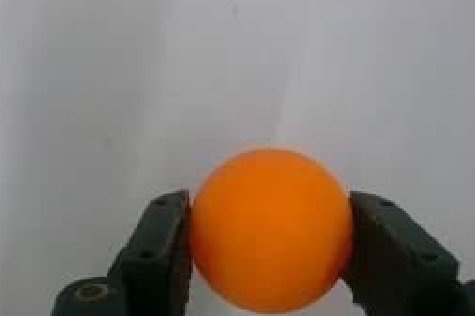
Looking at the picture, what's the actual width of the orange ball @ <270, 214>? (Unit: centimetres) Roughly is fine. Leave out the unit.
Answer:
3
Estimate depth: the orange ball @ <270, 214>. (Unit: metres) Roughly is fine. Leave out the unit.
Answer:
0.08
